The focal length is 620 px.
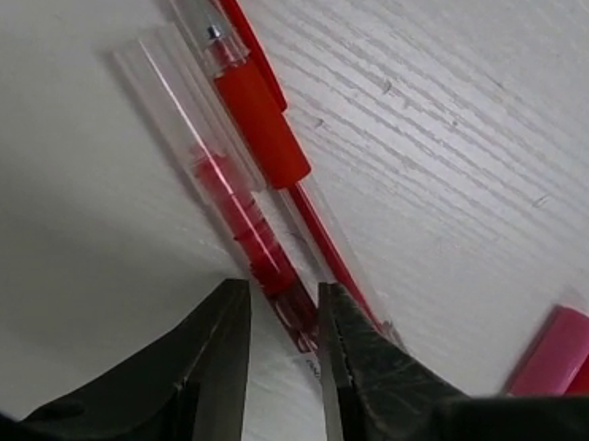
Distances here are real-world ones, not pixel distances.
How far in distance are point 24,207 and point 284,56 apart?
68 millimetres

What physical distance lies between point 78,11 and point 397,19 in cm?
7.4

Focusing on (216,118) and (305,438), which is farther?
(305,438)

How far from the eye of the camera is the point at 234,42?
13.7 cm

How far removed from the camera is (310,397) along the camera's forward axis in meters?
0.163

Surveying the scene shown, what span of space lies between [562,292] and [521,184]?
0.035 m

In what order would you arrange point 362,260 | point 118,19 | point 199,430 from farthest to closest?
point 362,260
point 118,19
point 199,430

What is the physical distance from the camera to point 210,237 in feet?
0.490

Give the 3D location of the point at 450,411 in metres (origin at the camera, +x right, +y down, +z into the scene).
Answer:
(0.009, 0.011, 0.034)

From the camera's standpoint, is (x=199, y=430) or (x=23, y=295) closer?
(x=199, y=430)

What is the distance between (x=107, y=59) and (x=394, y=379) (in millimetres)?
95

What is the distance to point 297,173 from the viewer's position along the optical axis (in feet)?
0.480

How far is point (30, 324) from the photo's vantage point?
143mm

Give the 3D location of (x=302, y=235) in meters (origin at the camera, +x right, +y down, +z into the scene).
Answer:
(0.002, 0.004, 0.153)

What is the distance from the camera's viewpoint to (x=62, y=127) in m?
0.138

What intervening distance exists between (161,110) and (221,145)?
16mm

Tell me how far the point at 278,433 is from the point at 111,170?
0.080 metres

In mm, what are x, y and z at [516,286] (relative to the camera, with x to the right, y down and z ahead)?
(62, 18, 172)

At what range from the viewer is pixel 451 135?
15.9 centimetres

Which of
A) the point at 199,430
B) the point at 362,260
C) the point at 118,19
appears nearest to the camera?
the point at 199,430

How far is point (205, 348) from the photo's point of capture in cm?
10.1

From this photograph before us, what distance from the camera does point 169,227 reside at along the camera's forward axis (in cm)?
14.7

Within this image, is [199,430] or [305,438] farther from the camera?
[305,438]
